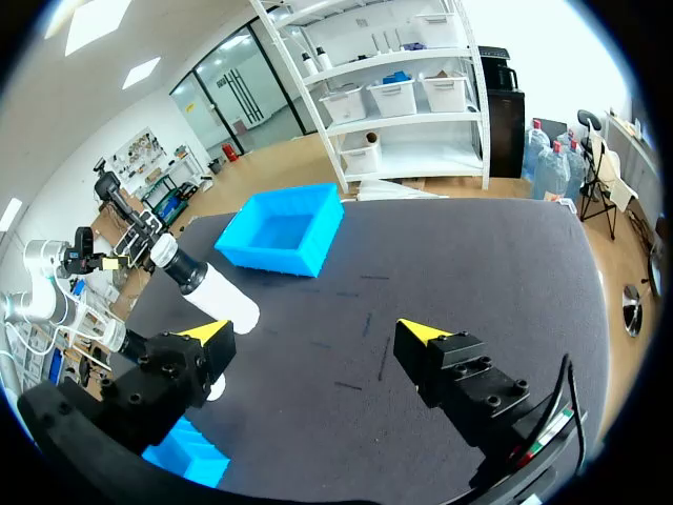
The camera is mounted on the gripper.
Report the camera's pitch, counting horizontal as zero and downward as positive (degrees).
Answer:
46 deg
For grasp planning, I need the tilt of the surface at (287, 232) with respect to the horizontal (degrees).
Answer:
1 deg
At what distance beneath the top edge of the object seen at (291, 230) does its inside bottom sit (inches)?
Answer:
2.6 inches
